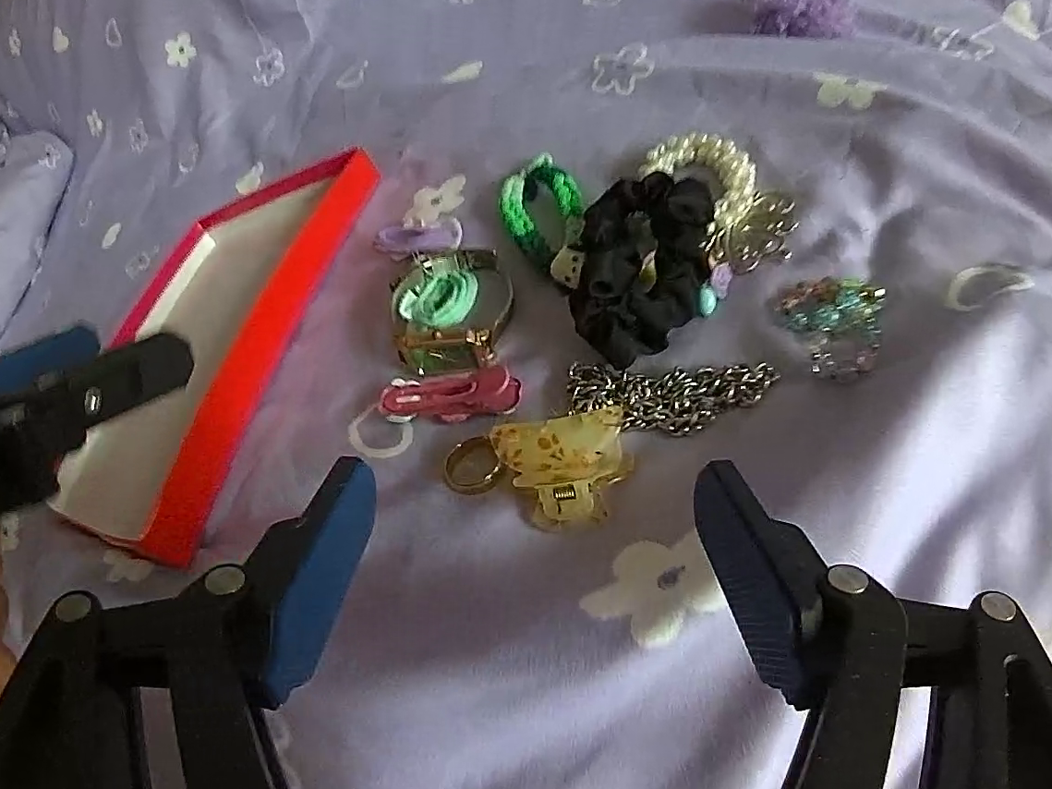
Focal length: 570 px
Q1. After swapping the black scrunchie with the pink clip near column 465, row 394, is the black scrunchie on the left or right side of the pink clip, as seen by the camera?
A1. left

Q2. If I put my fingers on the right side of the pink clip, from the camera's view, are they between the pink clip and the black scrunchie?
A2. yes

